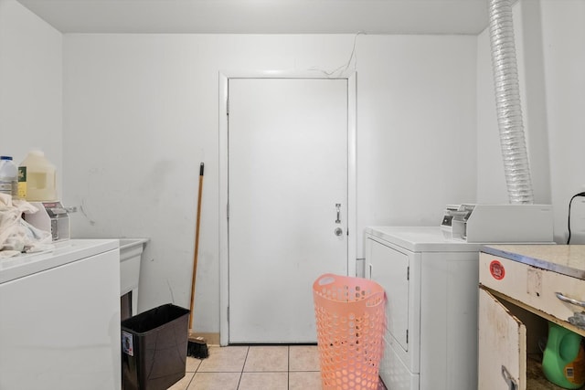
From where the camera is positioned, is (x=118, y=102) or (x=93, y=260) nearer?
(x=93, y=260)

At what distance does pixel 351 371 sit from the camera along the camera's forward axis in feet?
4.55

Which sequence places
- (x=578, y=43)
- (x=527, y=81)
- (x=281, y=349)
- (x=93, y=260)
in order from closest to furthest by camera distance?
(x=93, y=260) < (x=578, y=43) < (x=527, y=81) < (x=281, y=349)

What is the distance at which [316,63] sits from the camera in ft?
6.85

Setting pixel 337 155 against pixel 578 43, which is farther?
pixel 337 155

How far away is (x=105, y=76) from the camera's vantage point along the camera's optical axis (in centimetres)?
208

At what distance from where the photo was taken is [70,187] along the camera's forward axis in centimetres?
208

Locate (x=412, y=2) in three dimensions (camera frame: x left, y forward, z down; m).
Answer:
(-0.74, 1.76, -1.19)

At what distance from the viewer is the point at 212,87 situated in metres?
2.09

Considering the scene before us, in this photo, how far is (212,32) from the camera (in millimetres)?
2074

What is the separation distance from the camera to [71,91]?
2082mm

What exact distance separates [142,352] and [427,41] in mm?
2670

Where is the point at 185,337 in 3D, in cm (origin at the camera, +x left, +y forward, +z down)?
(61, 164, 82)

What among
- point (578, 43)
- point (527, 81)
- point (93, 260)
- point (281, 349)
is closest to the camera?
point (93, 260)

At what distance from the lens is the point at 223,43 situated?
2.08 meters

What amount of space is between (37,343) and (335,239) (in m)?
1.64

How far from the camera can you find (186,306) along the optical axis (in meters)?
2.09

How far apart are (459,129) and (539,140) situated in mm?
568

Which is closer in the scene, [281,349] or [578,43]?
[578,43]

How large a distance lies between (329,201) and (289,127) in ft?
2.00

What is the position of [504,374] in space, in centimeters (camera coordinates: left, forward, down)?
(-75, 102, 64)

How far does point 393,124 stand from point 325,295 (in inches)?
51.4

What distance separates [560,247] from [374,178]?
110 centimetres
